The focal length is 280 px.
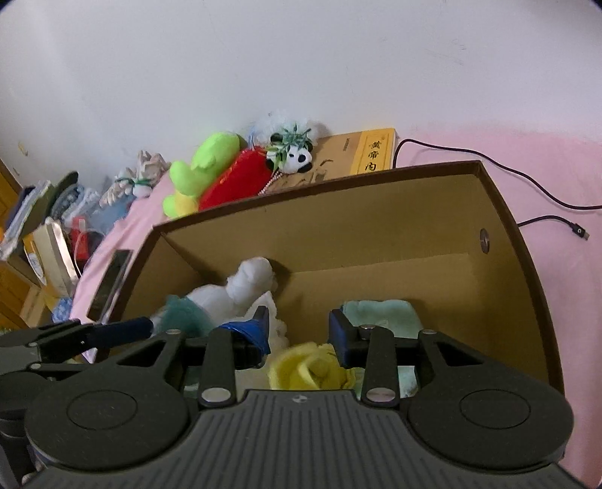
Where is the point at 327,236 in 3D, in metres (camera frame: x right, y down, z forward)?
(0.024, -0.008, 0.257)

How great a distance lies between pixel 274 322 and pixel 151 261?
14.5 cm

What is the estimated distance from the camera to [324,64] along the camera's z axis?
0.353 meters

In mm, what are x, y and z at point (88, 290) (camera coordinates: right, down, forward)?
(-464, 99, 477)

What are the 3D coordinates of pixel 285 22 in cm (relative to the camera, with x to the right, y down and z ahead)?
(-2.3, -32.0, 30.9)

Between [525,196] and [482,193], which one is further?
[525,196]

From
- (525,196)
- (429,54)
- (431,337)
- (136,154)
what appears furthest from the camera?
(136,154)

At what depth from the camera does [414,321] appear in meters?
0.199

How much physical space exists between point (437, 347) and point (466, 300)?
0.589 ft

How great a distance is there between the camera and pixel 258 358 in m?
0.096

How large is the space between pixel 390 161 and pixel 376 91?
4.58 inches

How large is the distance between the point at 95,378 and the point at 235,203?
8.03 inches

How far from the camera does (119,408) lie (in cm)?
4.4

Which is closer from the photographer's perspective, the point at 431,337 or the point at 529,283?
the point at 431,337

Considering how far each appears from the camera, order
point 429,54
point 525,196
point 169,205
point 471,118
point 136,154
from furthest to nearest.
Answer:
point 136,154
point 169,205
point 471,118
point 429,54
point 525,196

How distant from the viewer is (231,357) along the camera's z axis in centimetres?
7.2

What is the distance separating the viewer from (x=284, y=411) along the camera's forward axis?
0.051m

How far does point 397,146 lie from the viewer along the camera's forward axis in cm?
39.0

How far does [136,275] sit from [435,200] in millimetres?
280

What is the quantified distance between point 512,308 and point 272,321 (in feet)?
0.600

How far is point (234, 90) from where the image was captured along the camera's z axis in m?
0.430

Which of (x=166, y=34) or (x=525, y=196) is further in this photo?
(x=166, y=34)

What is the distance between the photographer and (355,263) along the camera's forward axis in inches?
11.10
